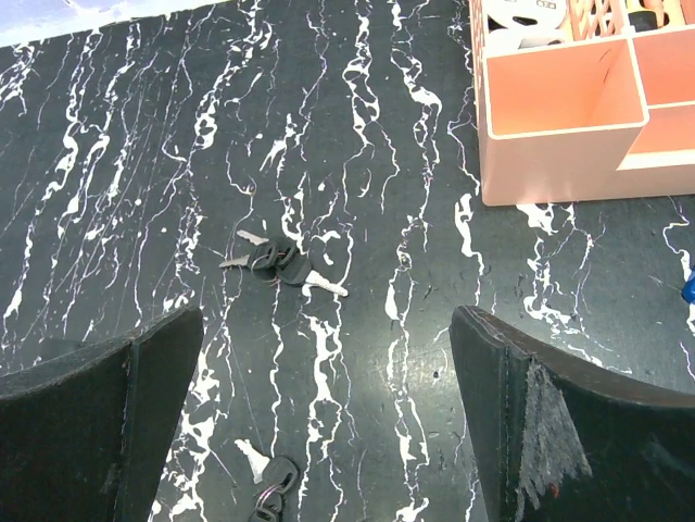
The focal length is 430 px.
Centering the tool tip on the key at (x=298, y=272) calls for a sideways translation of 3 centimeters left.
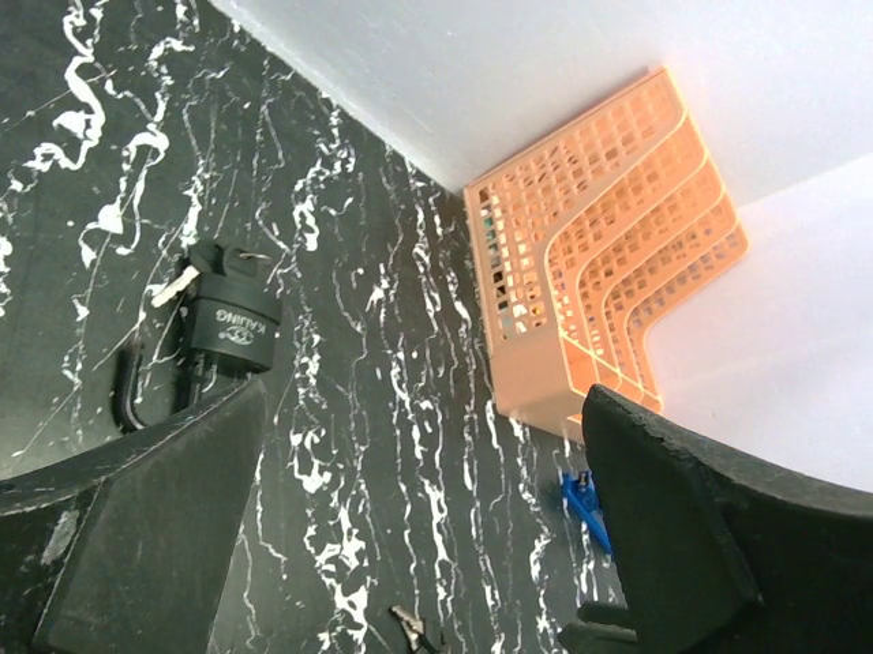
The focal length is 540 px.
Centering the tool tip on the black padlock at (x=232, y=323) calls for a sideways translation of 11 centimeters left.
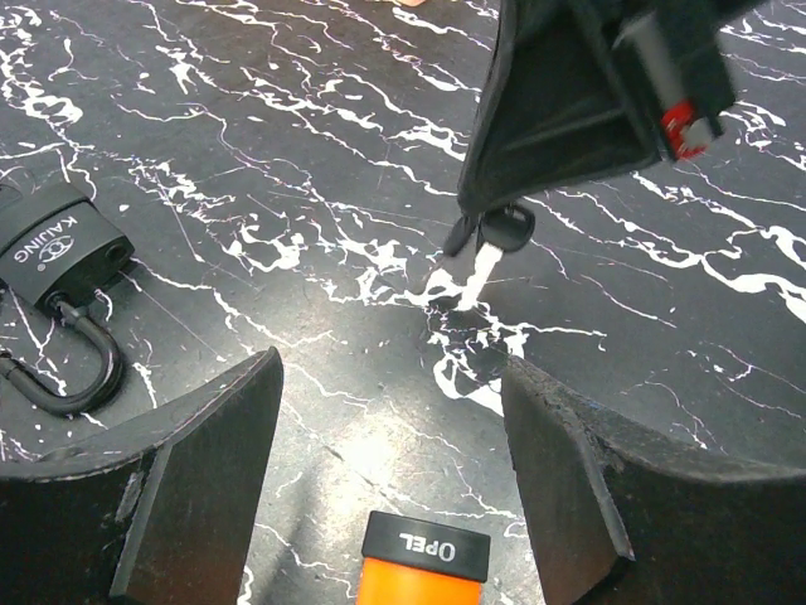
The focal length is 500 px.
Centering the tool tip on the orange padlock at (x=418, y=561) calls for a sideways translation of 1 centimeter right.
